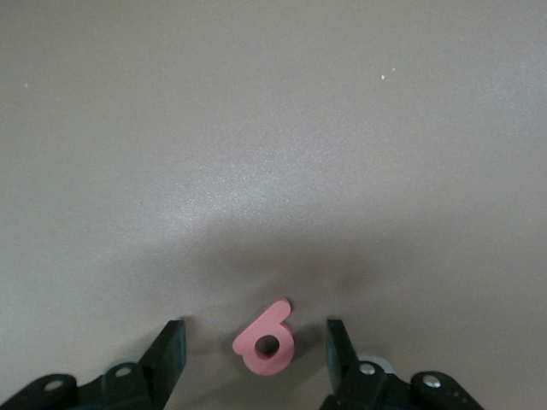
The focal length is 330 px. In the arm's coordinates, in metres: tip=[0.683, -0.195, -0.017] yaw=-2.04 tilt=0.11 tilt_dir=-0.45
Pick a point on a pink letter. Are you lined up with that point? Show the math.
Pink letter: pixel (266, 342)
Going straight down, the gripper lands at: (255, 333)
Error right in the picture ~ 0.005 m
Error up in the picture ~ -0.002 m
Picture right, in the arm's axes = (cos(yaw), sin(yaw)) = (cos(-2.04), sin(-2.04)) = (-0.452, -0.892)
Picture up, in the arm's axes = (-sin(yaw), cos(yaw)) = (0.892, -0.452)
Move = error right * picture right + error up * picture up = 0.005 * (-0.452, -0.892) + (-0.002) * (0.892, -0.452) = (-0.004, -0.004) m
Target = tip + move = (0.683, -0.195) + (-0.004, -0.004) = (0.679, -0.199) m
Distance to move = sqrt((-0.004)**2 + (-0.004)**2) = 0.006 m
Lined up (within 0.02 m)? 0.006 < 0.02, so yes
